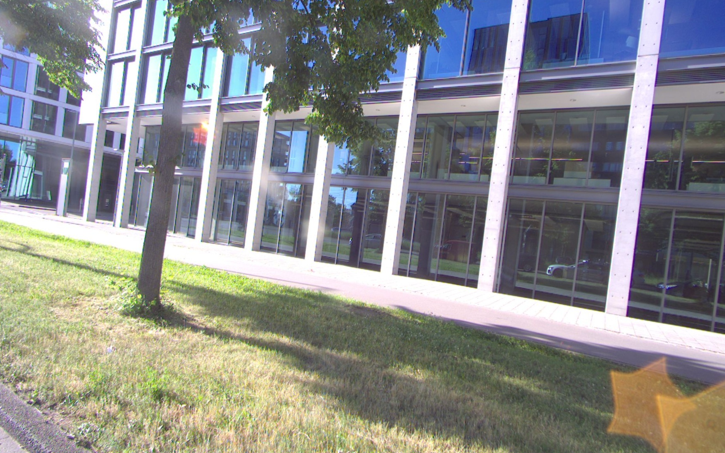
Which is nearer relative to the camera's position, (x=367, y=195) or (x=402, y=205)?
(x=402, y=205)

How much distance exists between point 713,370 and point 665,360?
2.13 feet

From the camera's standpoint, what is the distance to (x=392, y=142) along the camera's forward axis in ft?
20.0

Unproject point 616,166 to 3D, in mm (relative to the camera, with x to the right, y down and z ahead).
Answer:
(8492, -1921, 13649)

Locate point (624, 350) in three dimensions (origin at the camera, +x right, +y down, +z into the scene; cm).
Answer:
(486, 223, 751)

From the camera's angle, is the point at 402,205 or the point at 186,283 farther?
the point at 402,205

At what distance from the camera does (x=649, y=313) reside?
46.9 ft

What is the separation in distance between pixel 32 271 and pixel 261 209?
41.1ft

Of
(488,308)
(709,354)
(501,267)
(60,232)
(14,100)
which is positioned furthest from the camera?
(14,100)

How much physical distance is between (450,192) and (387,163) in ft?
57.7

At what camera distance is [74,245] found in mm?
13109

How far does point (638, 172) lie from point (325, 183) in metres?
11.1

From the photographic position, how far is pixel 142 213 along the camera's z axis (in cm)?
3052

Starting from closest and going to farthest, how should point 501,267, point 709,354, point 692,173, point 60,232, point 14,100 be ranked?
1. point 709,354
2. point 501,267
3. point 60,232
4. point 692,173
5. point 14,100

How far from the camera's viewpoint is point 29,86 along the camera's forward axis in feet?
132

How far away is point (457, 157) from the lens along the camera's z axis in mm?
16547

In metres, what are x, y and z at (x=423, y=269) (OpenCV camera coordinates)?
(2.80, 1.92, 18.52)

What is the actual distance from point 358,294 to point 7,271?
23.0 ft

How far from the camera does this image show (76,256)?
979 cm

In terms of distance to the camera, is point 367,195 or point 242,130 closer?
point 367,195

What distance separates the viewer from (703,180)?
21484 millimetres

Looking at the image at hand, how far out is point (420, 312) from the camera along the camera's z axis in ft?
28.9

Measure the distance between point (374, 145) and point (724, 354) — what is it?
8.40 meters
